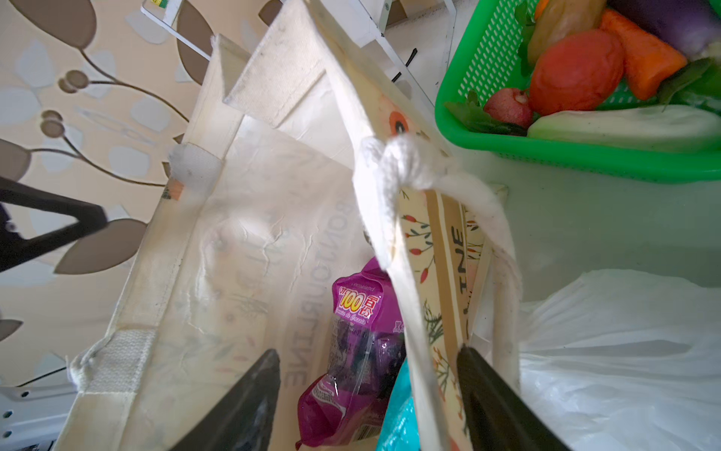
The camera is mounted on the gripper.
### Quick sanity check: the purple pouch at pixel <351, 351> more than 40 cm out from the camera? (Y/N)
N

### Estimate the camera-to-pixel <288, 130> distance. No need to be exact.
20 cm

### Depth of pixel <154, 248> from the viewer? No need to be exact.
21 cm

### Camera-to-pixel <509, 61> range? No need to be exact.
32 cm

